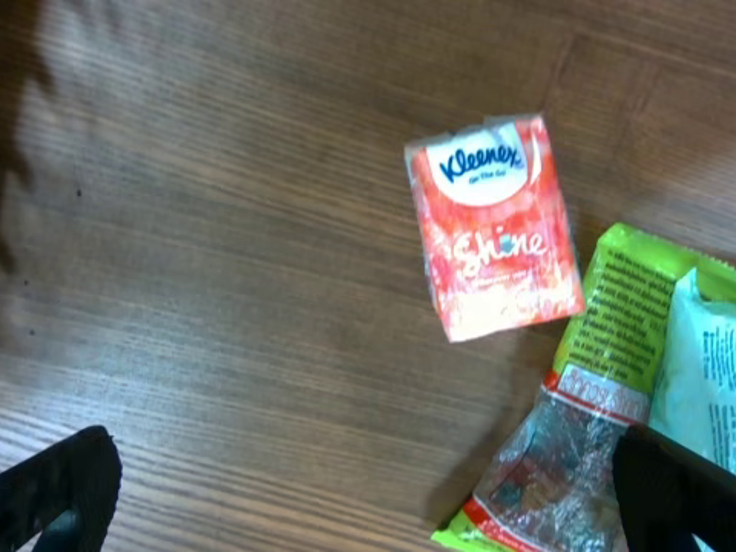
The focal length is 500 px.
Give the depth of the spot at pixel (x=45, y=160) relative to the camera. (in cm) Answer: 20.0 centimeters
So is the spot at pixel (x=206, y=151) further from the camera than 13 centimeters, would you say? (yes/no) Answer: yes
How far away does the spot at pixel (x=111, y=106) sit from the point where this was shot? (in cm) Answer: 19.6 centimeters
Not the pixel distance, the real one: how far is the spot at pixel (x=9, y=62) from the spot at pixel (x=206, y=151)? (in cm) Answer: 8.1 centimeters
Find the distance between the spot at pixel (x=681, y=463) and the camera. (in cm) Answer: 7.5 centimeters
Is the spot at pixel (x=9, y=62) less than 10 centimeters away from where the picture was taken? (yes/no) Answer: no
How far back from the lens is the spot at pixel (x=0, y=54)? (in cm) Answer: 19.1 centimeters
